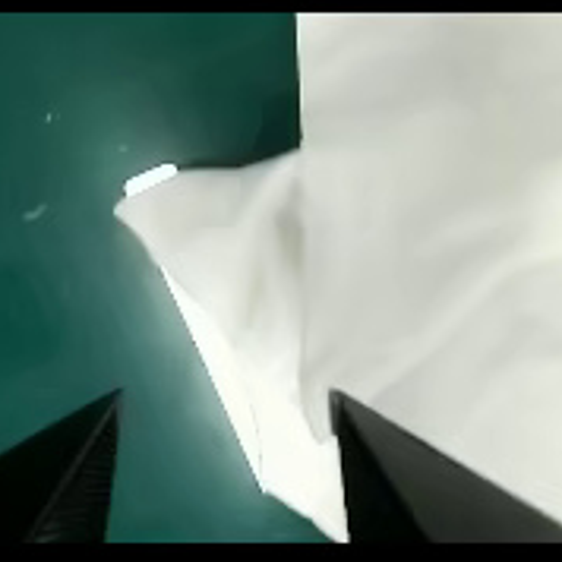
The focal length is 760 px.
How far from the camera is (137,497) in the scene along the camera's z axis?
1.064ft

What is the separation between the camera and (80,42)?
290 millimetres

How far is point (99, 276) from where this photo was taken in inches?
12.08

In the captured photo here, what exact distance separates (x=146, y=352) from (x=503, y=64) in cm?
17.8

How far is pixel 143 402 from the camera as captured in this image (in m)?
0.317

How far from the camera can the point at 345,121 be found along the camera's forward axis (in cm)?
29.2

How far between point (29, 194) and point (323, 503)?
6.93 inches

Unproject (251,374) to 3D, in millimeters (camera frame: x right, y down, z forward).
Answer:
(-12, 38, 307)

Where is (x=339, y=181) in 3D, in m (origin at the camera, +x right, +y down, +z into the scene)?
(0.022, -0.038, 0.295)

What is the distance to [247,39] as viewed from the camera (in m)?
0.288

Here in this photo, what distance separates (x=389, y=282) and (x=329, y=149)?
0.057 meters

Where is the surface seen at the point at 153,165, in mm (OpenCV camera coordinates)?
(-50, -46, 298)

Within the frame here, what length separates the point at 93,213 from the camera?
0.989 feet

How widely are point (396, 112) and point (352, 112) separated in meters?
0.017

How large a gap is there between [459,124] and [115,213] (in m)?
0.137

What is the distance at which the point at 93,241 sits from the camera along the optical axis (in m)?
0.304

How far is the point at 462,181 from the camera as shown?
29.2 centimetres

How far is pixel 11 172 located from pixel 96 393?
98 mm
